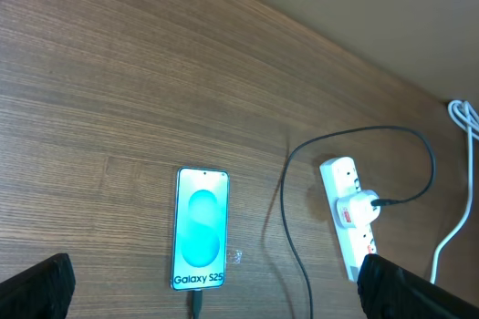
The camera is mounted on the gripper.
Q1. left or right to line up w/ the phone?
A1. Left.

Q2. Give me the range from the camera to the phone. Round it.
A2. 36cm.

